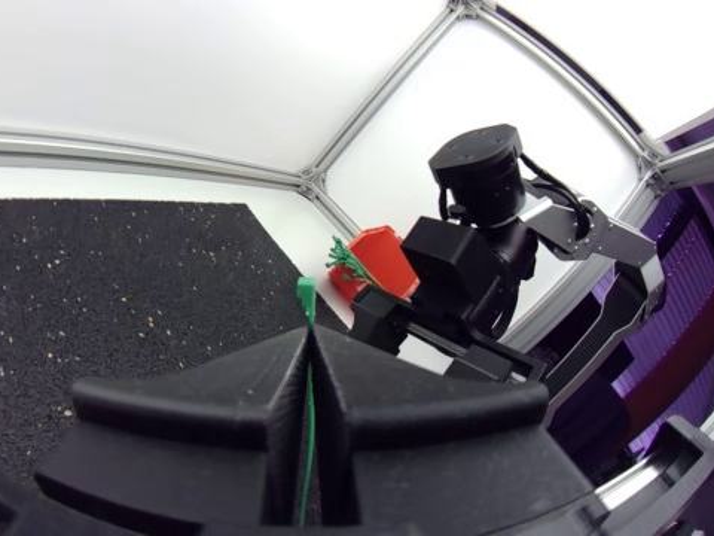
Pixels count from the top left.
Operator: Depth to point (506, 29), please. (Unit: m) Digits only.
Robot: 0.684
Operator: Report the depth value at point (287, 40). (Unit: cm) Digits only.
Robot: 50.8
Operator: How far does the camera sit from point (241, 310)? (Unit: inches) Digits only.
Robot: 16.1
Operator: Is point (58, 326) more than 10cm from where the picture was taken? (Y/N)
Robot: Y
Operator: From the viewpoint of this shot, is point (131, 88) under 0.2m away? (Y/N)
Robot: N
